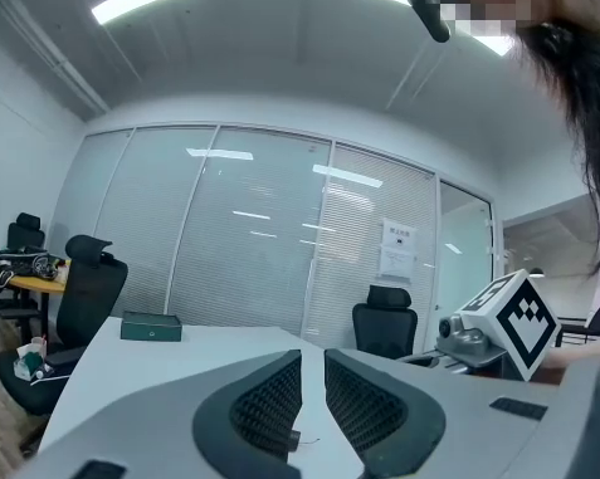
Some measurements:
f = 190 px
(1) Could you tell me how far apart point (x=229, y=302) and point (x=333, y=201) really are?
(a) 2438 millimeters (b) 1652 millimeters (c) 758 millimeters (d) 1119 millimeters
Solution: (d)
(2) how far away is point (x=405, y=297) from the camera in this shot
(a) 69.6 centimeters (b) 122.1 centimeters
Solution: (b)
